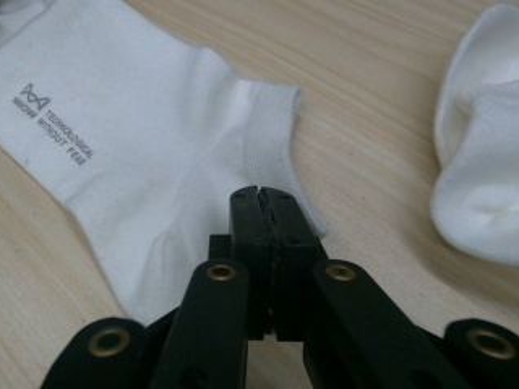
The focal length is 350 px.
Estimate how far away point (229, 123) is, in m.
0.118
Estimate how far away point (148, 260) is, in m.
0.095
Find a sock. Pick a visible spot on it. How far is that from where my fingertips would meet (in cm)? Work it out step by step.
Where the fingertips would meet: pixel (256, 214), depth ≈ 11.2 cm
Sock: pixel (122, 112), depth ≈ 12.5 cm
Ahead = object depth - fingertip depth = 12.5 - 11.2 = 1.3 cm
Right of the fingertips ≈ -4.6 cm
Down from the fingertips ≈ -3.6 cm
Distance = sqrt(ahead^2 + right^2 + down^2) = sqrt(1.3^2 + (-4.6)^2 + (-3.6)^2) = 6.0 cm
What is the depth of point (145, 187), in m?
0.105
